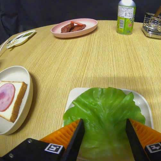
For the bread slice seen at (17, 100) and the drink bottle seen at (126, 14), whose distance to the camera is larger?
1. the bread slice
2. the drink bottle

2

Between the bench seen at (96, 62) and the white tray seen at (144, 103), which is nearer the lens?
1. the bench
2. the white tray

2

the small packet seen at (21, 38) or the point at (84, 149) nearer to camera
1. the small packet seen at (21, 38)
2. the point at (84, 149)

2

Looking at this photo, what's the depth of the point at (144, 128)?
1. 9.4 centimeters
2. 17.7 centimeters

1

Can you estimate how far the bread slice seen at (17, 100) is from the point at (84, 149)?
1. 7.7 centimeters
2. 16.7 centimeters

2

